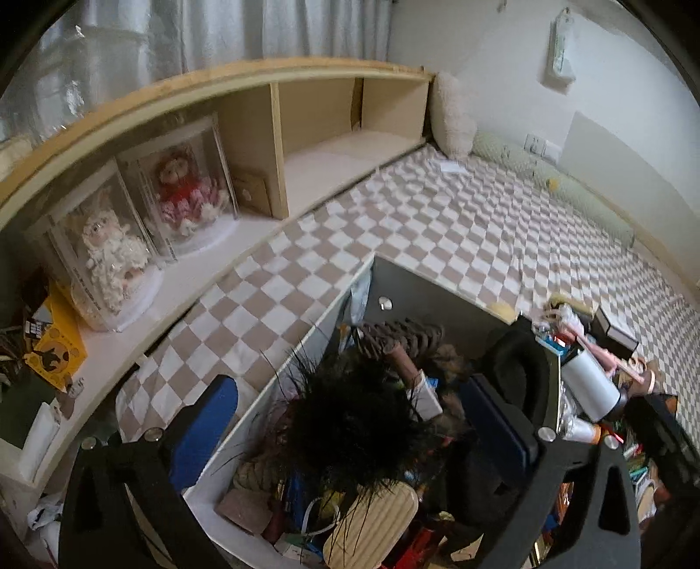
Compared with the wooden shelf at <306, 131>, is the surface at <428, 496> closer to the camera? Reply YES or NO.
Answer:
YES
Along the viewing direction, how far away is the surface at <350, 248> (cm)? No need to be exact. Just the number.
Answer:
46
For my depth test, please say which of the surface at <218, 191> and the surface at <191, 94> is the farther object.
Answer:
surface at <218, 191>
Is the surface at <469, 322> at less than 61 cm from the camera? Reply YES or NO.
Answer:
YES
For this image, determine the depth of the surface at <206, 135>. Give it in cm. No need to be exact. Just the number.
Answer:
31
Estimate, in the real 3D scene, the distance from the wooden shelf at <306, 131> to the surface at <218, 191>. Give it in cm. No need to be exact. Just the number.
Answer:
45
